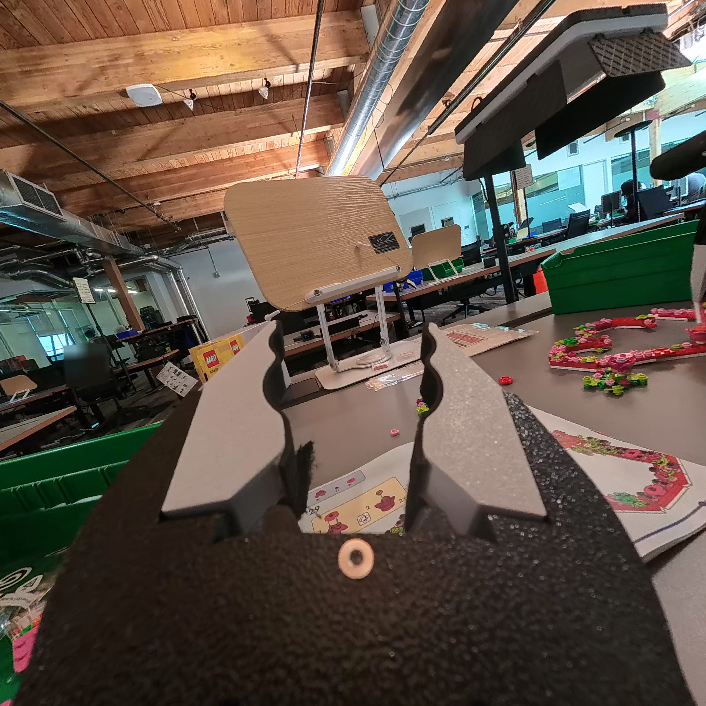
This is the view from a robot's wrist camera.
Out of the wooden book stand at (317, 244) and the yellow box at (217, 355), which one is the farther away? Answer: wooden book stand
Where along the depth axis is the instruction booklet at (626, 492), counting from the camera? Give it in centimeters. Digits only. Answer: 18.3
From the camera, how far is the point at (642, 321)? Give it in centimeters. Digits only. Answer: 40.5
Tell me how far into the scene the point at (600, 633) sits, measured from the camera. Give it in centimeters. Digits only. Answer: 4.5
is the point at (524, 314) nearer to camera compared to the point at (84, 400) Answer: yep
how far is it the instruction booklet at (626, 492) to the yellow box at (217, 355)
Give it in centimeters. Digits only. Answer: 42.1
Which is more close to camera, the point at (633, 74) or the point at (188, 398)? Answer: point at (188, 398)
